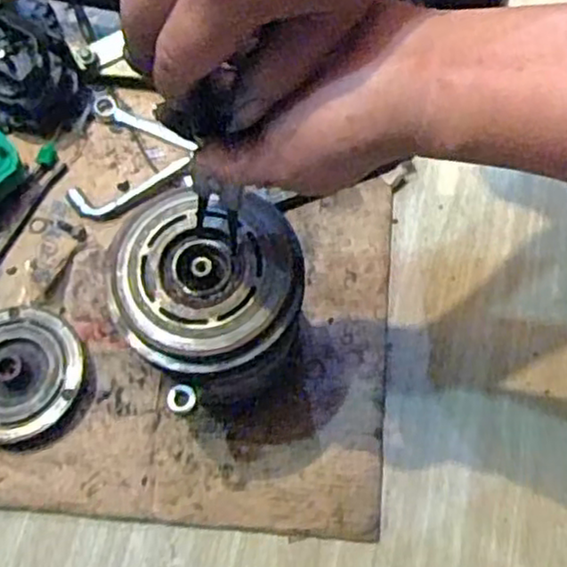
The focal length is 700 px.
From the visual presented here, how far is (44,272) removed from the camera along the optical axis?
58.9 centimetres

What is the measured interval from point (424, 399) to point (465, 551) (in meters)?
0.112

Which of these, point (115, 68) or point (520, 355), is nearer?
point (520, 355)

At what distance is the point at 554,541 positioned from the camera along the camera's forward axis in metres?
0.517

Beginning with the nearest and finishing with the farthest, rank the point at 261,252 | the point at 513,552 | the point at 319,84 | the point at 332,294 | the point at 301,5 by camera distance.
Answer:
1. the point at 301,5
2. the point at 319,84
3. the point at 261,252
4. the point at 513,552
5. the point at 332,294

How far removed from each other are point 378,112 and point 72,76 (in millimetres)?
427

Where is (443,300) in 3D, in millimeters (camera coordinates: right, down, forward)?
(132, 14, 578)

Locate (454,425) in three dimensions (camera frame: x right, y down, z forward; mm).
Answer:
(131, 108, 543)

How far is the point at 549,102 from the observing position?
0.251 meters

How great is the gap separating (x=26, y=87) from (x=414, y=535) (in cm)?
47.6

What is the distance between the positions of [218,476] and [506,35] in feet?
1.271

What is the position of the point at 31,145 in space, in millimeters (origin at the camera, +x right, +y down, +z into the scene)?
(-223, -122, 621)

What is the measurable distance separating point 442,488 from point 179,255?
0.895 ft

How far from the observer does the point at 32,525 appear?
53.3cm

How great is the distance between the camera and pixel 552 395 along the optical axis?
551mm

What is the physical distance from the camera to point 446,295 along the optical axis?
0.579 meters

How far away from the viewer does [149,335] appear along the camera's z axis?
1.321 feet

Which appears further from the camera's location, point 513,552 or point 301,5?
point 513,552

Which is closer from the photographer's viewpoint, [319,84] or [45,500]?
[319,84]

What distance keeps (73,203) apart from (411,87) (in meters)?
0.410

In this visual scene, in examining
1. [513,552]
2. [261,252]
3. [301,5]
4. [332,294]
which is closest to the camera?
[301,5]

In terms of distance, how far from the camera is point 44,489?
537 millimetres

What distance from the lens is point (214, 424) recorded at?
54.8 centimetres
